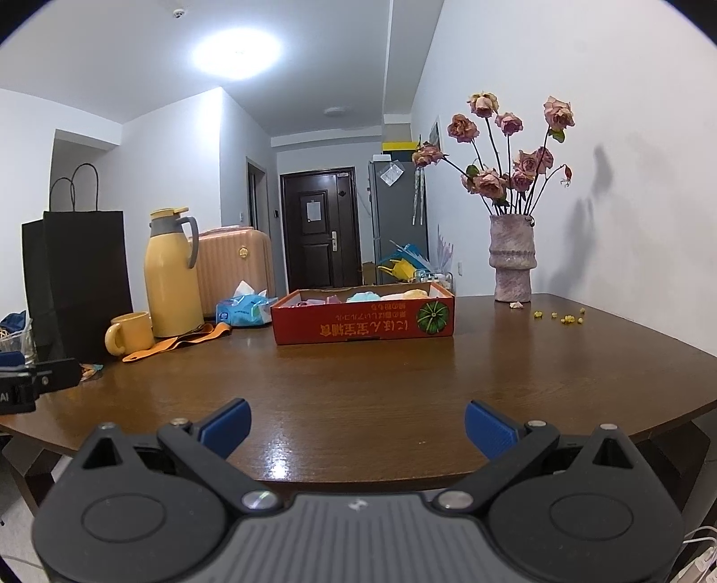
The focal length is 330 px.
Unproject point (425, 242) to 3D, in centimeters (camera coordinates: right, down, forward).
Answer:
(67.3, -82.4, 329.1)

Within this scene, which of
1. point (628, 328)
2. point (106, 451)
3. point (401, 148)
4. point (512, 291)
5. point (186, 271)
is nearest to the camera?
point (106, 451)

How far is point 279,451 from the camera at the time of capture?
27.5cm

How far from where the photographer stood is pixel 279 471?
246 millimetres

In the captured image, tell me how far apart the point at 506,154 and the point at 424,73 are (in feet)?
6.18

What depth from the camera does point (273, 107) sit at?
3.30 meters

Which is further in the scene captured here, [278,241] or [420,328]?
[278,241]

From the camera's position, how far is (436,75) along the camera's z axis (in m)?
1.96

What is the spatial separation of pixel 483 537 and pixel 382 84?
3.89 meters

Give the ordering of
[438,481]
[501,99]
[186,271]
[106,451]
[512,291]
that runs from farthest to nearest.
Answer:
[501,99] → [512,291] → [186,271] → [438,481] → [106,451]

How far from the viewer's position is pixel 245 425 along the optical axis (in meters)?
0.12

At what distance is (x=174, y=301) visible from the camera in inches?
27.34

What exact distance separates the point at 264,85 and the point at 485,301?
331.7 centimetres

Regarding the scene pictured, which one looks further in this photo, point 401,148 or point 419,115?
point 401,148

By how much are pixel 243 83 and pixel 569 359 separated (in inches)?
141.41

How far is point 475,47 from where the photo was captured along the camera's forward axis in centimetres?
114.7

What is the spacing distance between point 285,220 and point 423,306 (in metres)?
4.80

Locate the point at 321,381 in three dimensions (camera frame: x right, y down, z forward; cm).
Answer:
(-5.0, 7.5, 42.8)

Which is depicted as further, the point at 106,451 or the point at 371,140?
the point at 371,140

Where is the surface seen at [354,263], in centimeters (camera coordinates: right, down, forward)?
(-8.6, -92.7, 504.5)

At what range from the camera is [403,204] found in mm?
3209

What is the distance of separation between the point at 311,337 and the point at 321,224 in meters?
4.63

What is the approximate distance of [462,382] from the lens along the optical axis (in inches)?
15.40
